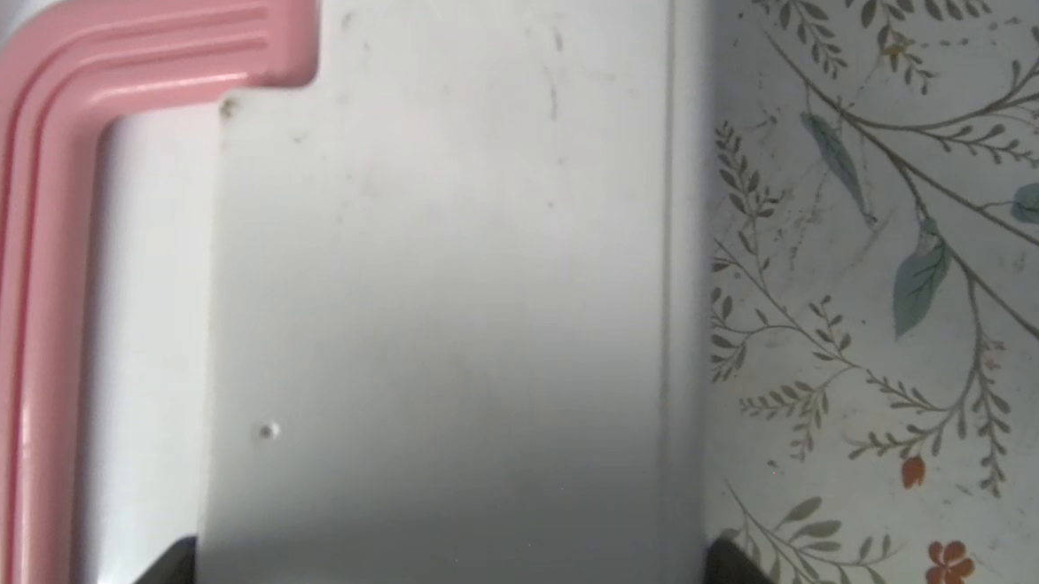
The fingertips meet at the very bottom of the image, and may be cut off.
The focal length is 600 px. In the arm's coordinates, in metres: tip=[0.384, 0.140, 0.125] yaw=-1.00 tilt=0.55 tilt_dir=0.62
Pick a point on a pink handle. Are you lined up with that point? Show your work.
Pink handle: at (117, 54)
Going straight down, the gripper lands at: (450, 576)
Error right in the image: about -0.051 m
Error up in the image: about 0.076 m
Image right, in the arm's axes = (cos(yaw), sin(yaw)) = (cos(-1.00), sin(-1.00)) = (0.540, -0.841)
Image up, in the arm's axes = (-sin(yaw), cos(yaw)) = (0.841, 0.540)
Move = error right * image right + error up * image up = -0.051 * (0.540, -0.841) + 0.076 * (0.841, 0.540) = (0.036, 0.084) m
Target = tip + move = (0.384, 0.140) + (0.036, 0.084) = (0.420, 0.224) m
Distance to move = sqrt(0.036^2 + 0.084^2) = 0.091 m
Lined up (within 0.02 m)? 0.091 >= 0.02, so no
